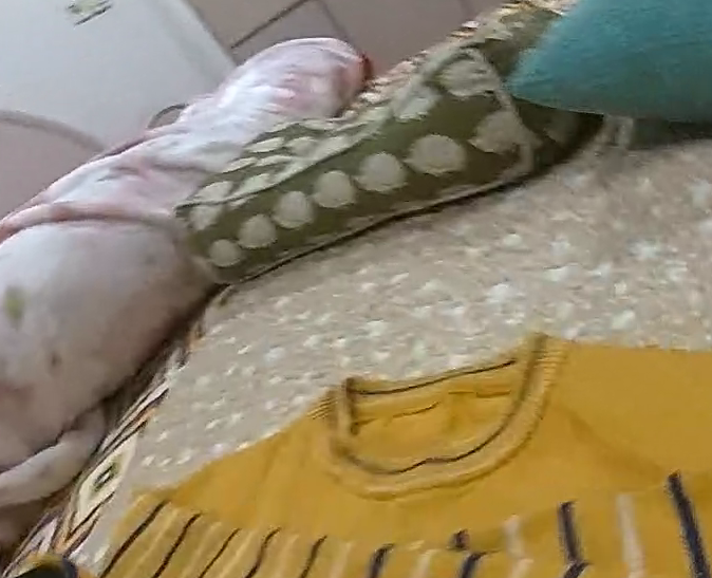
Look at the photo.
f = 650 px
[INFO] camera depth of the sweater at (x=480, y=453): 0.28 metres
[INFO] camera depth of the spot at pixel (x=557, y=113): 0.46 metres
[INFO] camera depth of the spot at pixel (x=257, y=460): 0.38 metres
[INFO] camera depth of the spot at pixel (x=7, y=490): 0.54 metres
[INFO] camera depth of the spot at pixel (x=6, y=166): 1.50 metres
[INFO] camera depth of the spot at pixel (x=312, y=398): 0.43 metres
